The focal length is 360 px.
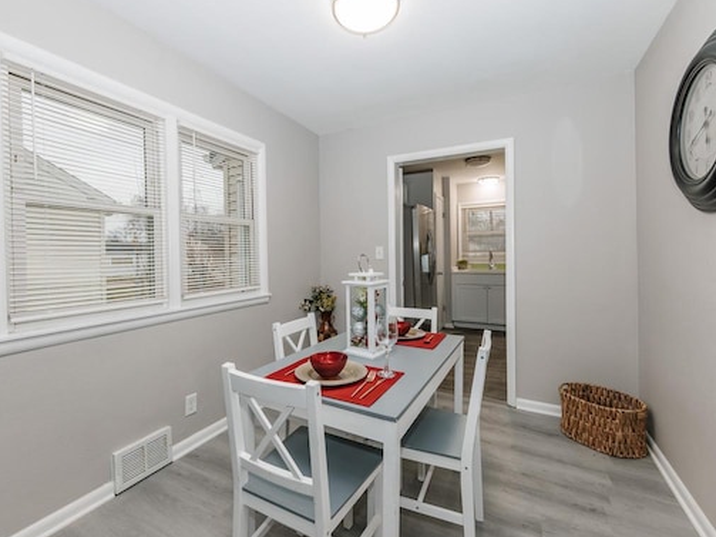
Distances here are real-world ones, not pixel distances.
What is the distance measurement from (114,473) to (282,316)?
155cm

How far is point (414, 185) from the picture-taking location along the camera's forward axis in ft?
16.4

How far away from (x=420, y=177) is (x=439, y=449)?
405cm

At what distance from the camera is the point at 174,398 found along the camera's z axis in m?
2.11

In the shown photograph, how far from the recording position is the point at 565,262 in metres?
2.72

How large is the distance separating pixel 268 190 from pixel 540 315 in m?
2.34

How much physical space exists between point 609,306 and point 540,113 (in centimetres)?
150

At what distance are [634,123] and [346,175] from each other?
2197mm

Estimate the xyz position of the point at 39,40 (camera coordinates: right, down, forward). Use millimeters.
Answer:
(-1398, -997, 1469)

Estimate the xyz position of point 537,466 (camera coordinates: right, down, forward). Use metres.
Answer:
(1.01, 1.12, 2.10)

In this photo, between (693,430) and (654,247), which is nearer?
(693,430)

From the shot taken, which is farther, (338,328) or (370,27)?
(338,328)

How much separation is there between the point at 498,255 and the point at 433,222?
1.64 metres

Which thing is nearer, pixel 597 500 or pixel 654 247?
pixel 597 500

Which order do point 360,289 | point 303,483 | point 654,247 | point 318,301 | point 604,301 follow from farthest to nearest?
point 318,301, point 604,301, point 654,247, point 360,289, point 303,483

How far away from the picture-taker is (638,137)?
243 centimetres

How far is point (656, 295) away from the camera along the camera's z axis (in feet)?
7.20

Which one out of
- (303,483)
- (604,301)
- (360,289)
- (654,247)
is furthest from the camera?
(604,301)

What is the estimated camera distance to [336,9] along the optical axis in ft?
5.44

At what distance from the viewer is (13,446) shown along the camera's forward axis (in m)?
1.42

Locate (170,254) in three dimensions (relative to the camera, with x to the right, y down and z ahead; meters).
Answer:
(-1.13, -0.09, 2.08)

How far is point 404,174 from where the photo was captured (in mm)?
5100

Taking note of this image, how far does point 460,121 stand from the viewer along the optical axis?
2.98 m
